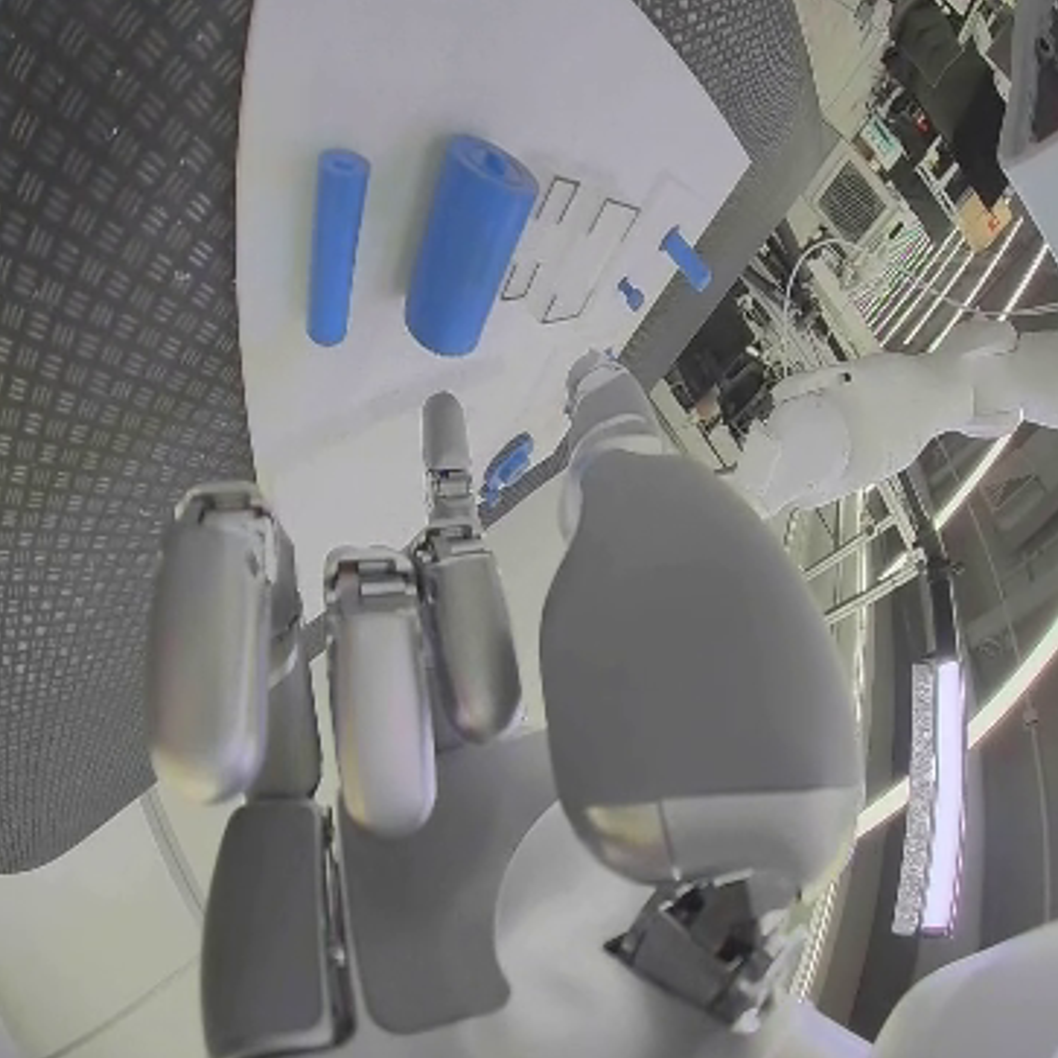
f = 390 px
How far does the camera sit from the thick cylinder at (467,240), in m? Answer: Approximately 0.110 metres.
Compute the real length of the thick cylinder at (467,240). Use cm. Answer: 6.0 centimetres or so.
